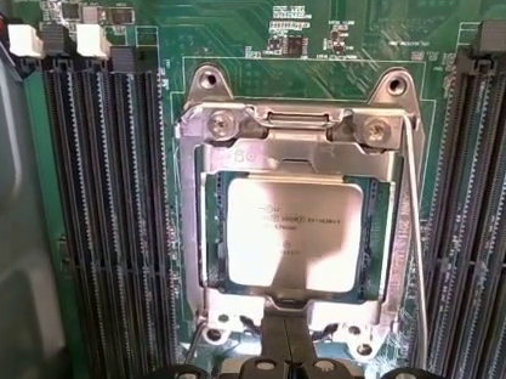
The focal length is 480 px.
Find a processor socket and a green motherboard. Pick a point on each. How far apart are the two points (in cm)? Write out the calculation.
Processor socket: at (294, 230), depth ≈ 15.5 cm
Green motherboard: at (305, 3), depth ≈ 13.7 cm
Gap across the image ≈ 6.6 cm
Depth gap = 15.5 - 13.7 = 1.8 cm
Straight-line distance = √(gap across the image² + depth gap²) = √(6.6² + 1.8²) = 6.8 cm
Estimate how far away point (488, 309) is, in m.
0.16
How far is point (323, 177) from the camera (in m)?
0.15
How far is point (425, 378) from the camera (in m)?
0.11
